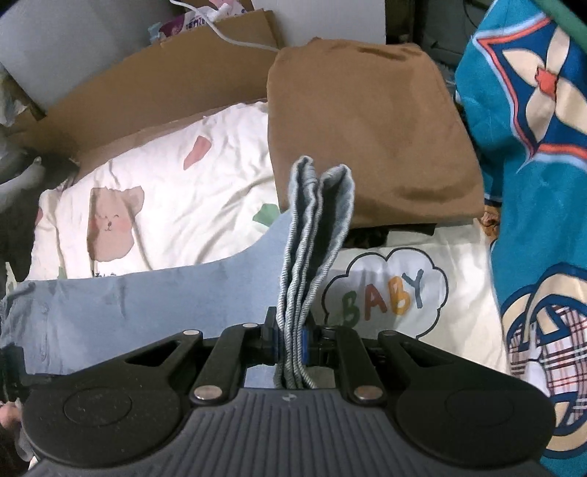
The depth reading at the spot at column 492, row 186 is 0.326 m.
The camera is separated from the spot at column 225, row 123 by 0.487 m.
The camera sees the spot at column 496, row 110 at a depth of 0.207 m.
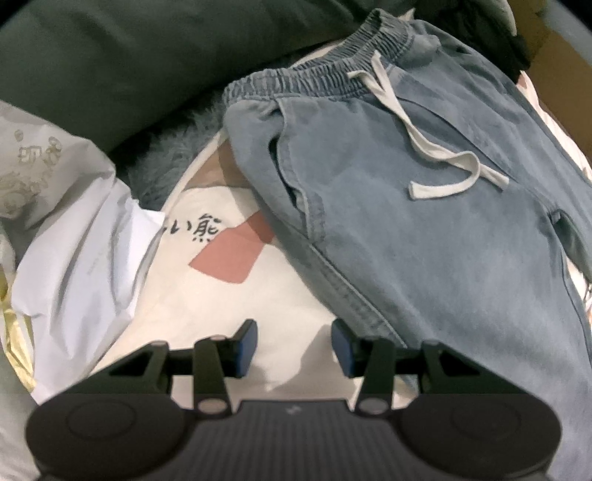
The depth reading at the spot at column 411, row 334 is 0.155 m.
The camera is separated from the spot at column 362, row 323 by 0.162 m.
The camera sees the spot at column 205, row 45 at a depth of 0.164 m.
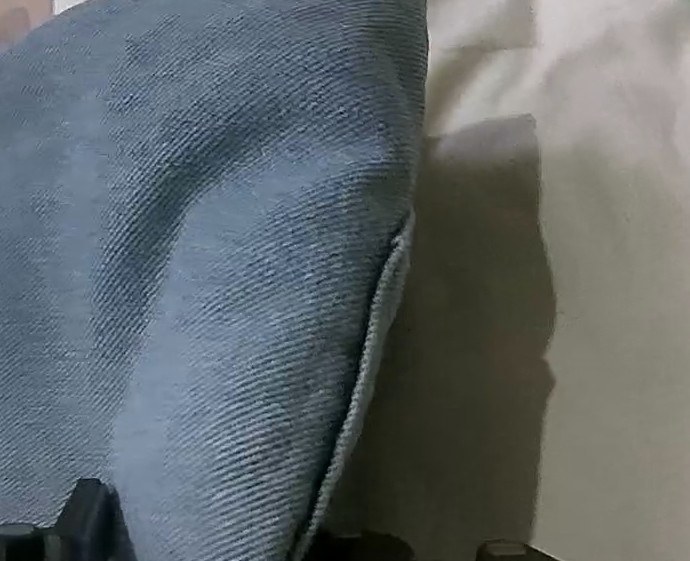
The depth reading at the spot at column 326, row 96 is 0.105 m.
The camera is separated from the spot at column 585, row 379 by 0.161 m.
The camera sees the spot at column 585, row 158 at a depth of 0.178 m.
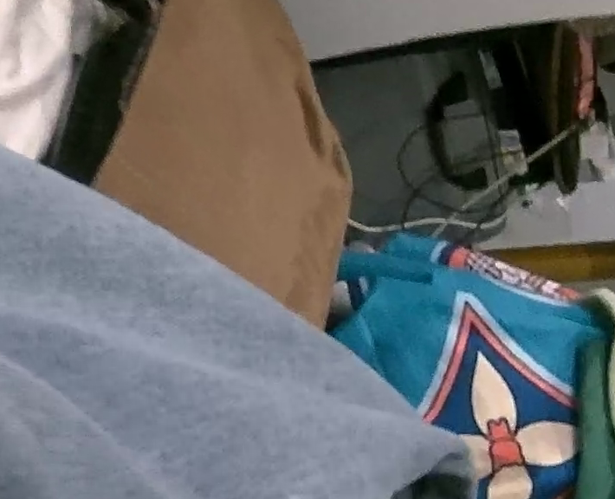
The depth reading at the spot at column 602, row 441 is 0.457 m.
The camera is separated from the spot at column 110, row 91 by 0.356 m.
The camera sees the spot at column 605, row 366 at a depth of 0.500 m.
